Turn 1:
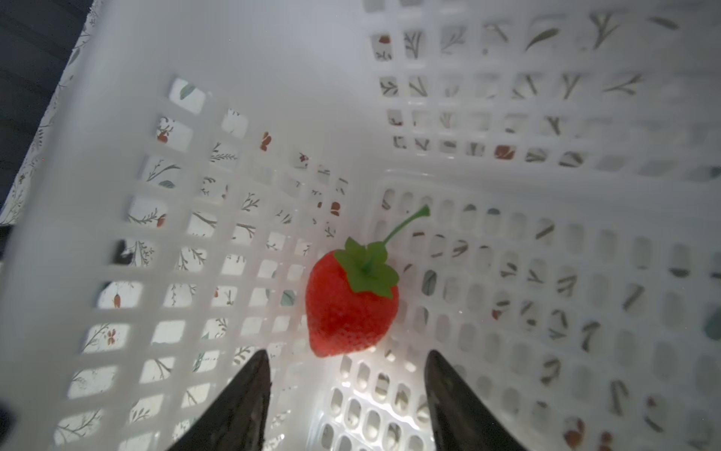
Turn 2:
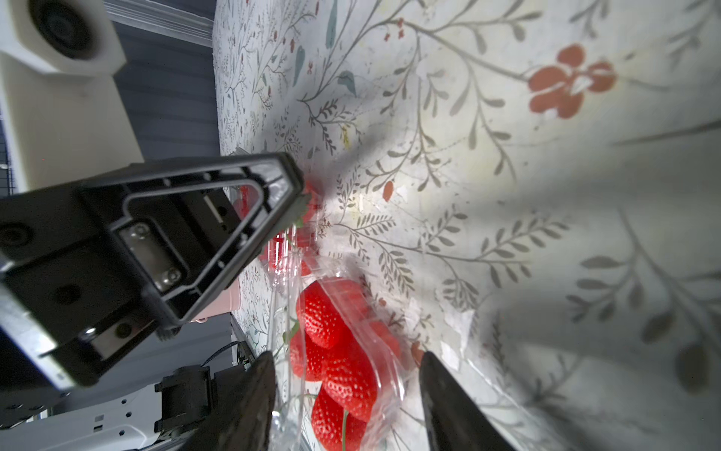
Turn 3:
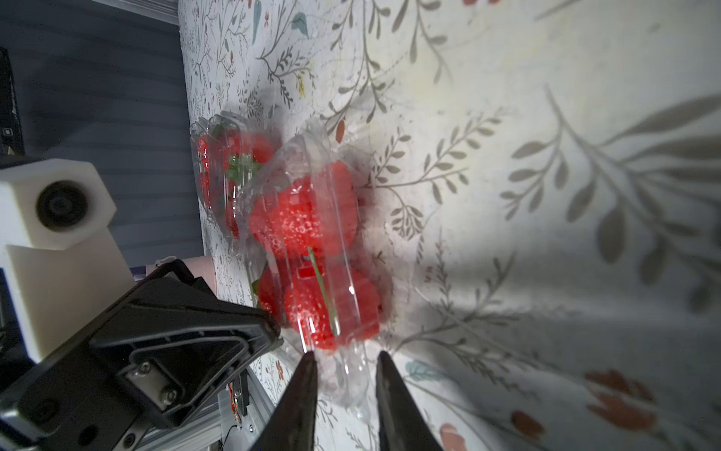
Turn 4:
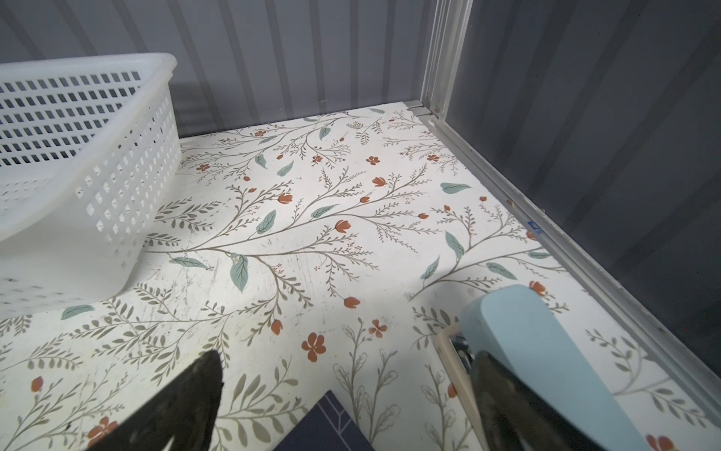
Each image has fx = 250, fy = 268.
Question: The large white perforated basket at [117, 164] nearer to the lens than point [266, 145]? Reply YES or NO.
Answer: YES.

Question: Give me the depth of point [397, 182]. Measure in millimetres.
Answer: About 290 mm.

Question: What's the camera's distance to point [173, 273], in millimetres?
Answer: About 216 mm.

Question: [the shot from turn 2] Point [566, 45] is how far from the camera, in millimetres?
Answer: About 72 mm.

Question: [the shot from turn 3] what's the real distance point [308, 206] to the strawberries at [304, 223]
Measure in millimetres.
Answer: About 7 mm.

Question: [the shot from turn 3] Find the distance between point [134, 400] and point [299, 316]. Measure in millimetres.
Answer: About 99 mm.

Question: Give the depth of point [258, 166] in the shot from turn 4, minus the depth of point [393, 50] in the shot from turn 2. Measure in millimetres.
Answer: 186 mm.

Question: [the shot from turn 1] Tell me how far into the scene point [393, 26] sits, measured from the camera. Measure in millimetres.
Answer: About 70 mm.

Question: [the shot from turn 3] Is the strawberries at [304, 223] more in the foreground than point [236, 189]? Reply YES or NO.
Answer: YES.

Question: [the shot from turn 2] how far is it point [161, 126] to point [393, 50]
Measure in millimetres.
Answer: About 727 mm.

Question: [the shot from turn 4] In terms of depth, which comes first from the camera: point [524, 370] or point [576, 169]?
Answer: Point [524, 370].

